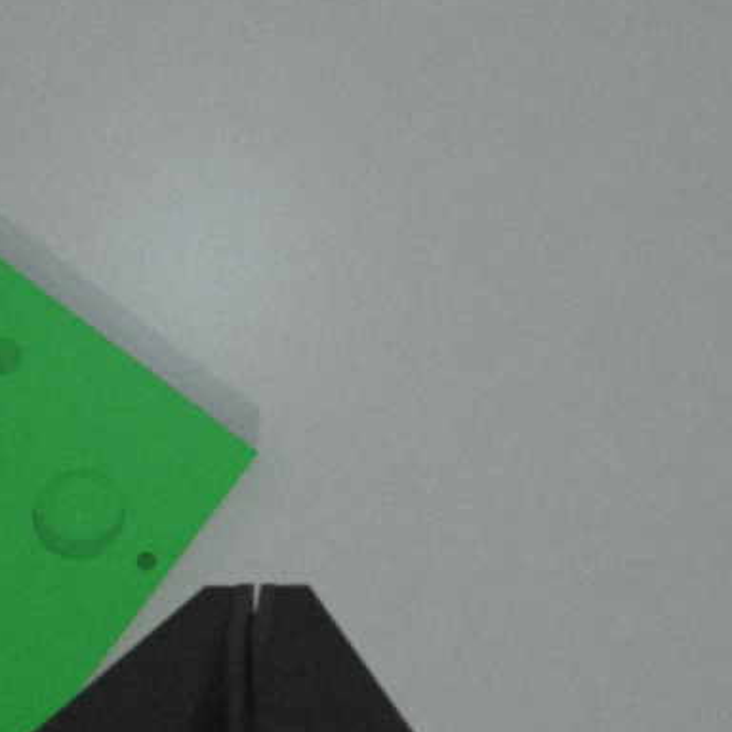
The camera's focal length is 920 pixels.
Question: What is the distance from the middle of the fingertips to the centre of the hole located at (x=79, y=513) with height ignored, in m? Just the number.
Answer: 0.05

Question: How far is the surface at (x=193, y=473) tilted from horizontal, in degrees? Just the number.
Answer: 0

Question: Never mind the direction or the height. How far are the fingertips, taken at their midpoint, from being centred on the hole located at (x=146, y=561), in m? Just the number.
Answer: 0.03

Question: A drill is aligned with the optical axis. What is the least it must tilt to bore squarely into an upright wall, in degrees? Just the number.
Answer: 77

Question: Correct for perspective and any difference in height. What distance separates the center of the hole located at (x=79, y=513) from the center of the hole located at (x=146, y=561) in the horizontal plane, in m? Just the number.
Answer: 0.03

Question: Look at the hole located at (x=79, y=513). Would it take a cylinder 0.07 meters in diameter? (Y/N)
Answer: N

